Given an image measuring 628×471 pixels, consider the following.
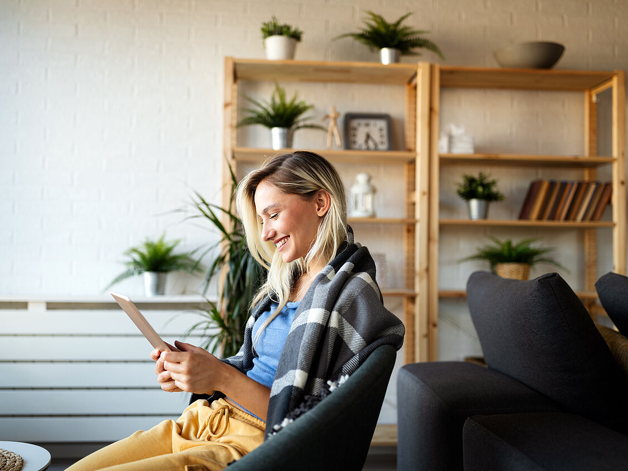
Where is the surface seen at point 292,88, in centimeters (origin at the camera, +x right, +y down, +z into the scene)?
(-13, -87, 295)

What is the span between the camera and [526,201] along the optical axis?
2866mm

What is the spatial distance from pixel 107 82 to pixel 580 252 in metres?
2.98

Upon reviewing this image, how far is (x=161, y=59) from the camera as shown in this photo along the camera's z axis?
2893 millimetres

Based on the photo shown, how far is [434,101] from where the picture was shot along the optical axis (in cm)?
277

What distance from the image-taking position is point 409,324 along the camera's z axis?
292 cm

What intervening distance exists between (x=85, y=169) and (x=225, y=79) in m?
0.96

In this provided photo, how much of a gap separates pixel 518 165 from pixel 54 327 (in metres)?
2.72

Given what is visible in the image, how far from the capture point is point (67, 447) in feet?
8.46

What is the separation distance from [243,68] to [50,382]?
1882 millimetres

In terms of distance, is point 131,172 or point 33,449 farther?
point 131,172

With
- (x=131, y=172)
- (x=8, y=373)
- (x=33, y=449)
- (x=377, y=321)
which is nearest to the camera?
(x=377, y=321)

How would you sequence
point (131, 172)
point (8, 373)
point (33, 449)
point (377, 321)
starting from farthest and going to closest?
point (131, 172) > point (8, 373) > point (33, 449) > point (377, 321)

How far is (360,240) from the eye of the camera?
2955mm

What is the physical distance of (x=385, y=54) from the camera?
275 centimetres

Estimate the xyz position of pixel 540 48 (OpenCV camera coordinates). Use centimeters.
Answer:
(124, -102, 276)

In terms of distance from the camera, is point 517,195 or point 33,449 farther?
point 517,195

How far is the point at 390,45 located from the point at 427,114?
44 cm

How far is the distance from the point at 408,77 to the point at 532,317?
6.34 feet

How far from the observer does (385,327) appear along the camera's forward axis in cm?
101

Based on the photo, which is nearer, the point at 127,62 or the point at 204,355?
the point at 204,355

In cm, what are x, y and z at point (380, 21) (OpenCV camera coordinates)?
(36, -117, 274)

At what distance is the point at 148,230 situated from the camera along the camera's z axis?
285 centimetres
